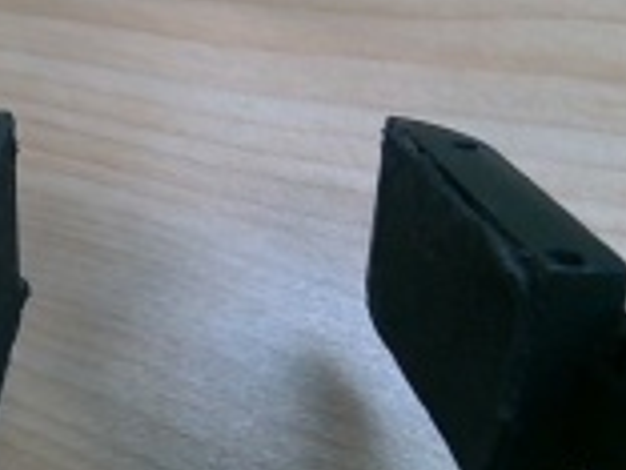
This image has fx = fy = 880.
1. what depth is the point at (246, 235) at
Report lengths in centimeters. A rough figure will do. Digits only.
13
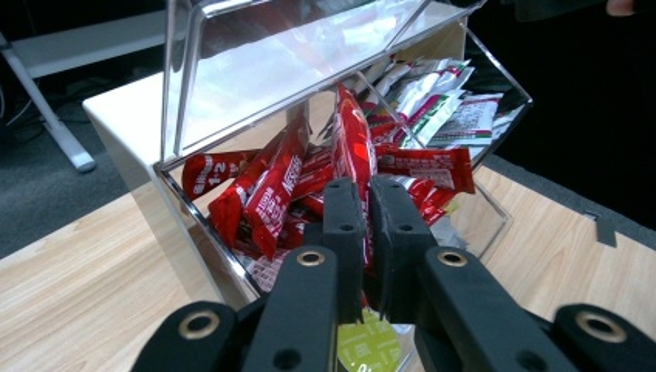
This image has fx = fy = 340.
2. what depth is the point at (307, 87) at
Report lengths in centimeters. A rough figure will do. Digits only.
16
